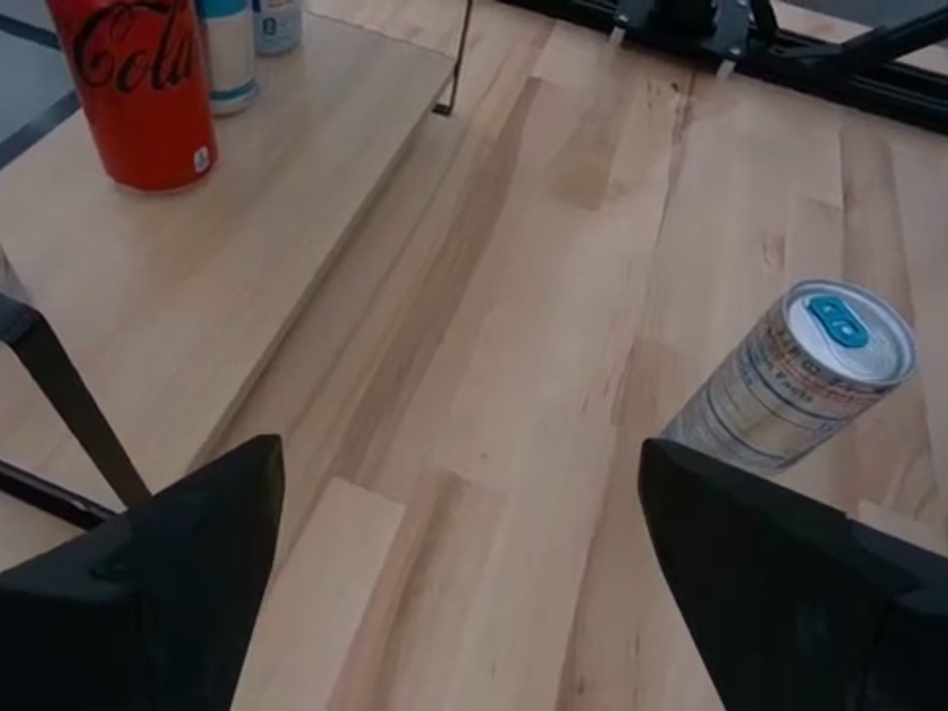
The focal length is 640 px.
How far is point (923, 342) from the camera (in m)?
0.438
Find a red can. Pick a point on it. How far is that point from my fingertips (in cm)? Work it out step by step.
Where the fingertips would meet: at (479, 474), depth ≈ 11.0 cm
Red can: at (131, 46), depth ≈ 29.7 cm
Forward = object depth - fingertip depth = 29.7 - 11.0 = 18.7 cm
Right of the fingertips ≈ -14.6 cm
Down from the fingertips ≈ -16.7 cm
Distance = √(forward² + right² + down²) = √(18.7² + (-14.6)² + (-16.7)²) = 29.0 cm
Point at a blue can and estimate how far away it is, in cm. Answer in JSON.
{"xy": [281, 36], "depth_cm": 45.8}
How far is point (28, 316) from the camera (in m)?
0.151
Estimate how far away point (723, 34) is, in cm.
61.5
